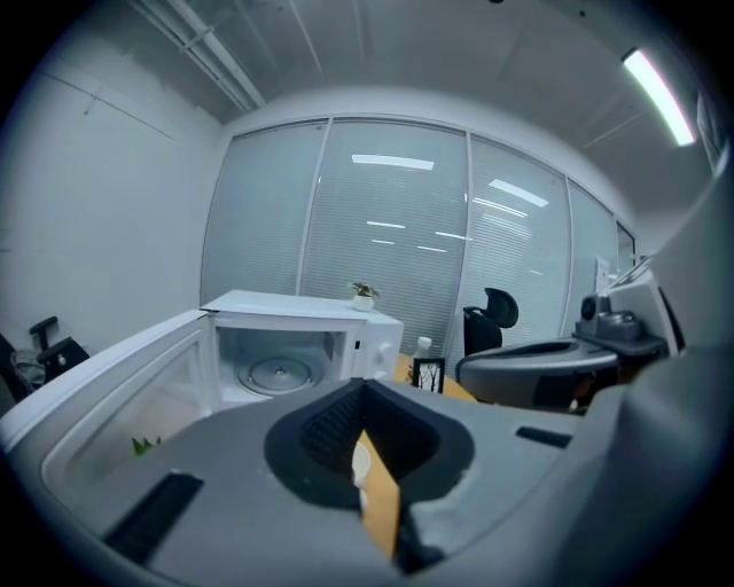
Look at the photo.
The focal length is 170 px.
depth reading for the spot at (268, 265) (cm): 117.8
larger camera distance the spot at (327, 369) or the spot at (209, 256): spot at (209, 256)
depth to the spot at (399, 375) (cm): 62.9
the spot at (423, 269) z distance from camera (cm): 108.7
true distance the spot at (438, 343) to the spot at (209, 256) (cm): 202.7
the spot at (438, 343) depth estimate (cm): 111.0
